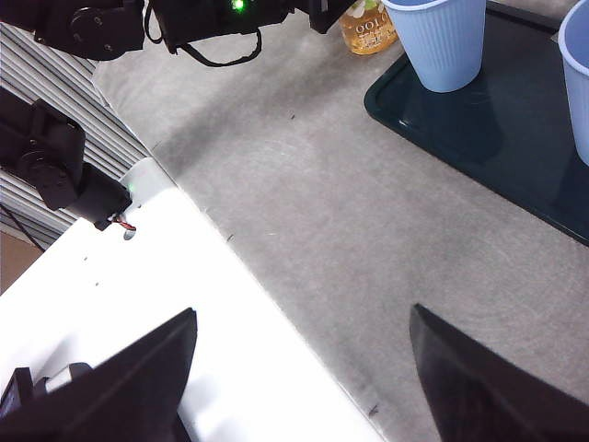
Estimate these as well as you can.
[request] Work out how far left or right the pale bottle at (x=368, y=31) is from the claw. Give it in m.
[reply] 0.070 m right.
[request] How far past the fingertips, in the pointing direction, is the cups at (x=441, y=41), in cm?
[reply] 25.8 cm.
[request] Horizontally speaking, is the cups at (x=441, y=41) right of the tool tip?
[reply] Yes.
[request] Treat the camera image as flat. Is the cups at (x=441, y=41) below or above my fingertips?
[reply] Above.
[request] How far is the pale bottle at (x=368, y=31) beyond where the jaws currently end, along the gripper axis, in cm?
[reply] 37.4 cm.
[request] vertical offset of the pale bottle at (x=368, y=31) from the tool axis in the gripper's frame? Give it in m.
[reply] 0.098 m up.
